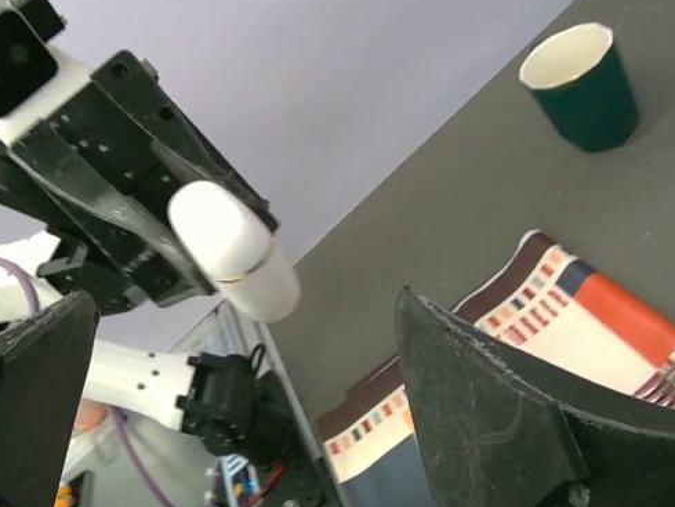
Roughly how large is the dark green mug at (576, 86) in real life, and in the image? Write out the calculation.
Actual span ≈ 12.8 cm
Opposite edges: (559, 32), (596, 150)
Span in the image = √((596 - 559)² + (150 - 32)²) = 124 px
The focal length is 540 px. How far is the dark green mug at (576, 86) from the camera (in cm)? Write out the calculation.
Depth = focal length × actual span / span in the image = 540 × 12.8 / 124 = 55.7 cm
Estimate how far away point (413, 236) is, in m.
0.684
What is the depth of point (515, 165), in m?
0.636
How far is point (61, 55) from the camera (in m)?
0.267
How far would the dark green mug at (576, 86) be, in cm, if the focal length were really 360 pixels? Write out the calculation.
Depth = focal length × actual span / span in the image = 360 × 12.8 / 124 = 37.2 cm
